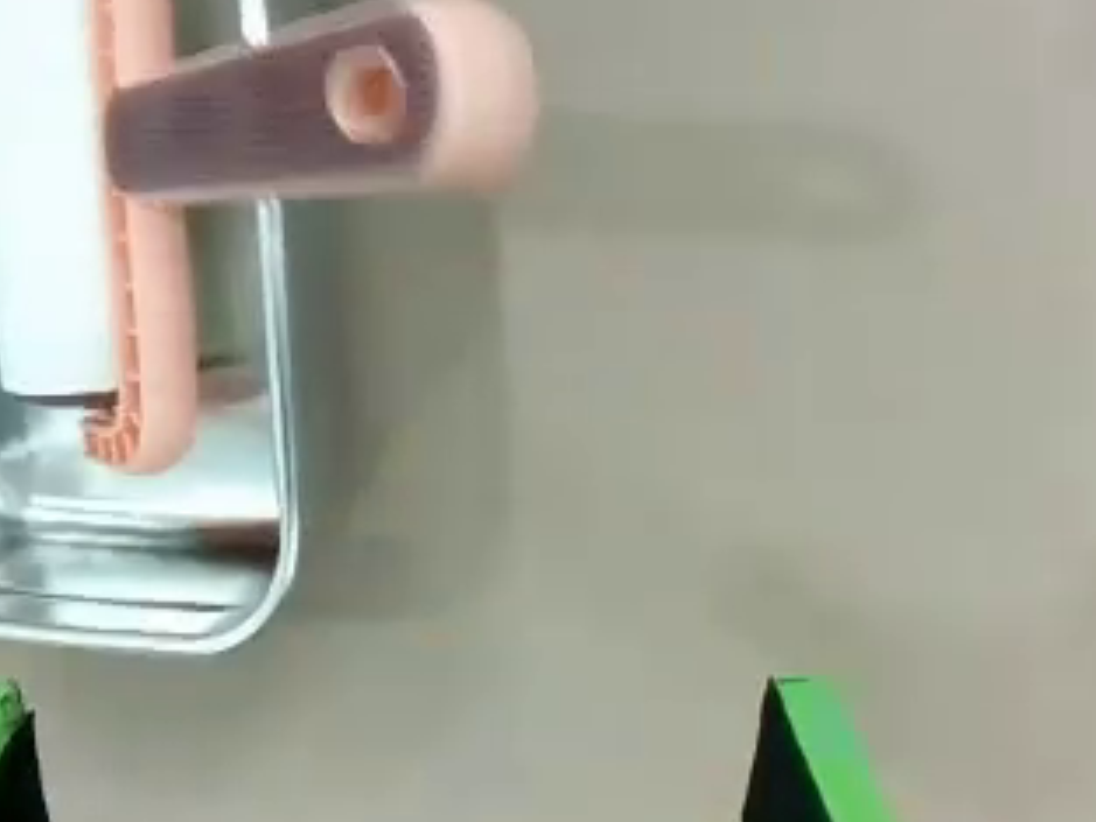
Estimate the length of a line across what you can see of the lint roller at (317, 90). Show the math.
Real size ≈ 2.4 cm
Edges: (313, 18), (324, 192)
Apparent size = √((324 − 313)² + (192 − 18)²) = 174 px
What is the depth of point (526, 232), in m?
0.268
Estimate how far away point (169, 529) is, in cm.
29.8
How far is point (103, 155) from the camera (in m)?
0.244
